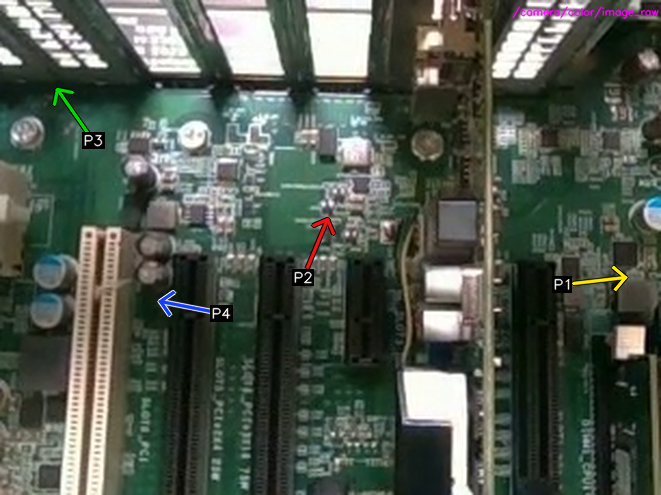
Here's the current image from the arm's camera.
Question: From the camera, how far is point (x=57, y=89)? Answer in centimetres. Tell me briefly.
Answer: Around 21.5 cm.

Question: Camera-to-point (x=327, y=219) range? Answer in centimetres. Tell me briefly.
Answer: 21.1 cm.

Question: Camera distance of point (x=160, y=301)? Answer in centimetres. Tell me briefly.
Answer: It's roughly 20.8 cm from the lens.

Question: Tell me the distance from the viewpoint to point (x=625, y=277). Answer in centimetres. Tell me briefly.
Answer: The camera is 20.7 cm from point (x=625, y=277).

